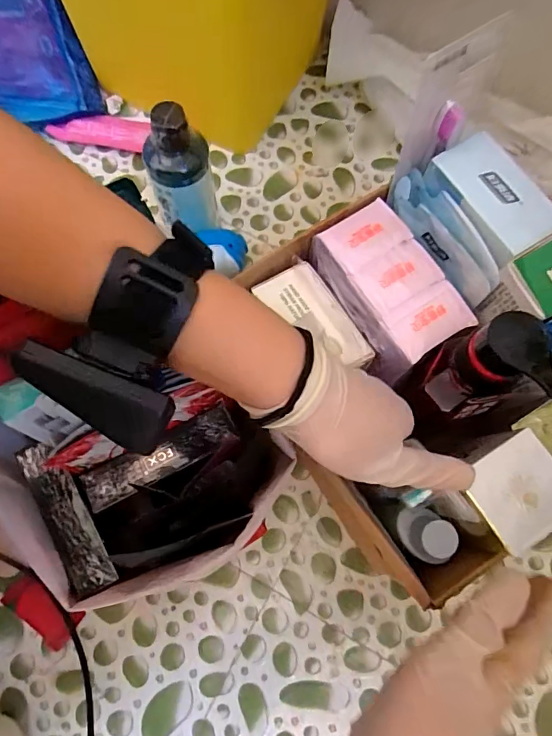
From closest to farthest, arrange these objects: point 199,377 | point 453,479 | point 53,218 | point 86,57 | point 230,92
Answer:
point 53,218, point 199,377, point 453,479, point 86,57, point 230,92

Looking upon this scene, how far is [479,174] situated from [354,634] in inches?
14.51

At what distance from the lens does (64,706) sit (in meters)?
0.36

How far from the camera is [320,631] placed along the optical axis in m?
0.39

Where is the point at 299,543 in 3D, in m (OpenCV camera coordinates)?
(0.021, 0.159, 0.409)

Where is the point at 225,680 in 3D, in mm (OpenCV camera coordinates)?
(-42, 259, 370)

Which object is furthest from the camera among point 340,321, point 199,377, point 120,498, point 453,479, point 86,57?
point 86,57

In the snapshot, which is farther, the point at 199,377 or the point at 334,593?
the point at 334,593

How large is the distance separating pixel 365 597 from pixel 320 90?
1.845ft

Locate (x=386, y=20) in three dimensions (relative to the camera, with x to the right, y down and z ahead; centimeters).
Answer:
(12.9, -40.8, 56.8)

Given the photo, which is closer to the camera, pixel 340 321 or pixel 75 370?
pixel 75 370

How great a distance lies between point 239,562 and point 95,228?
31.5 cm

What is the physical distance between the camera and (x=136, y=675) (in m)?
0.37

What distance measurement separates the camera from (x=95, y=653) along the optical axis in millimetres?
375

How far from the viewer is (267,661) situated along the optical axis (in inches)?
14.85

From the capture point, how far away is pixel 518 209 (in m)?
0.31

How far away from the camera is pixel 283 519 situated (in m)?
0.41

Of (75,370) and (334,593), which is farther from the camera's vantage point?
(334,593)

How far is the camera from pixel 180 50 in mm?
525

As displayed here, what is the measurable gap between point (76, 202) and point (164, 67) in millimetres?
462

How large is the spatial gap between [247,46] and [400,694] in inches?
24.14

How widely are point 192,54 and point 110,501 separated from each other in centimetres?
49.6

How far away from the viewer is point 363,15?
55.6cm
